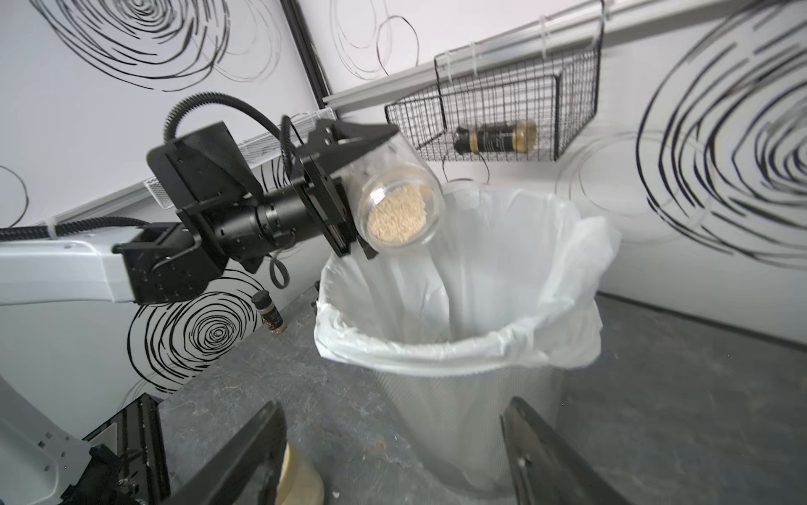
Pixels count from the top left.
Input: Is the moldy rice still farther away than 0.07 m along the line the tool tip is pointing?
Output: yes
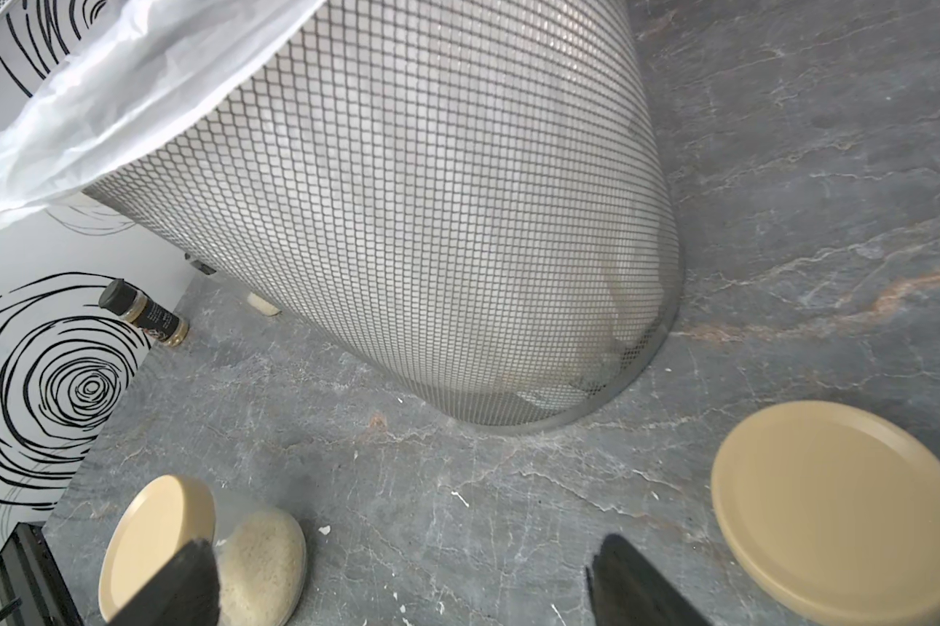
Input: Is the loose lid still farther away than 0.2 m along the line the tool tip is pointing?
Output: no
